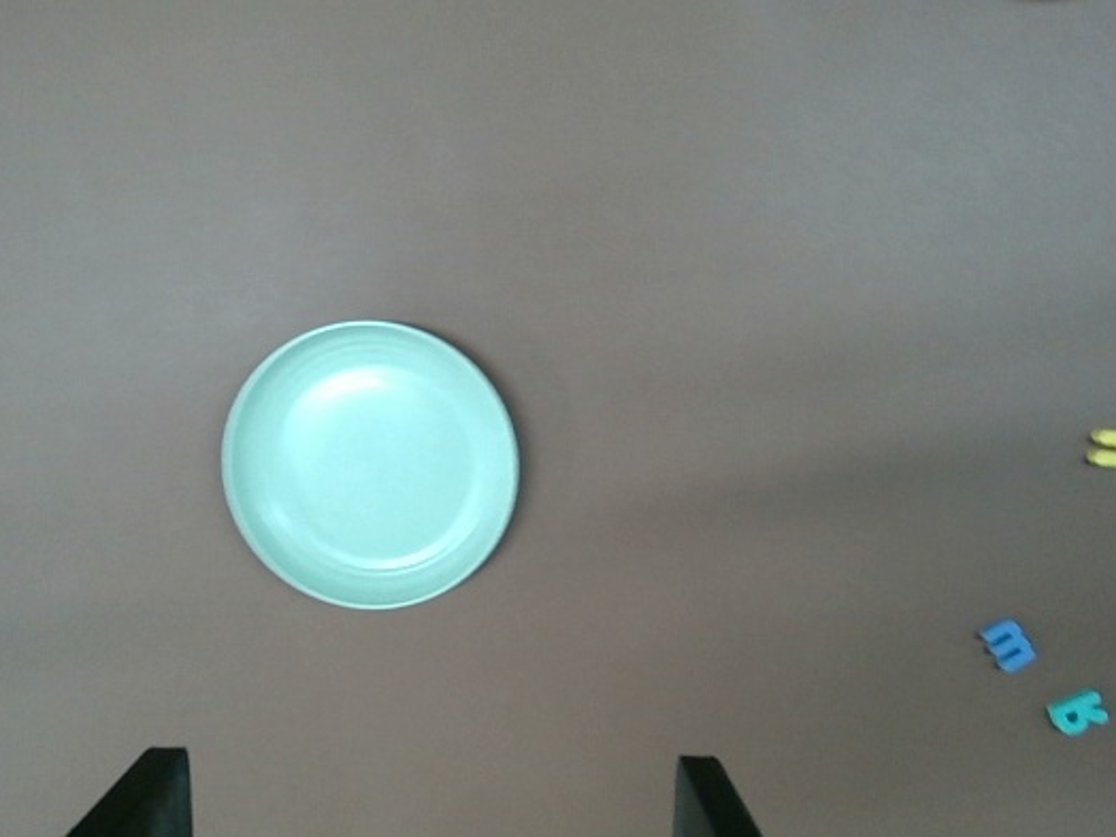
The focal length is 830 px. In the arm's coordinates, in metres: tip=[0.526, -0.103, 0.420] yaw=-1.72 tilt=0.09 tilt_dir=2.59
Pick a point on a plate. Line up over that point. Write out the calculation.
Plate: at (367, 433)
Going straight down, the gripper lands at: (492, 472)
Error right in the image ≈ -0.087 m
Error up in the image ≈ 0.027 m
Image right, in the arm's axes = (cos(yaw), sin(yaw)) = (cos(-1.72), sin(-1.72)) = (-0.149, -0.989)
Image up, in the arm's axes = (-sin(yaw), cos(yaw)) = (0.989, -0.149)
Move = error right * image right + error up * image up = -0.087 * (-0.149, -0.989) + 0.027 * (0.989, -0.149) = (0.040, 0.082) m
New position = tip + move = (0.526, -0.103) + (0.040, 0.082) = (0.566, -0.021) m
Distance to move = sqrt(0.040^2 + 0.082^2) = 0.091 m
Lined up before moving (within 0.02 m)? 0.091 >= 0.02, so no
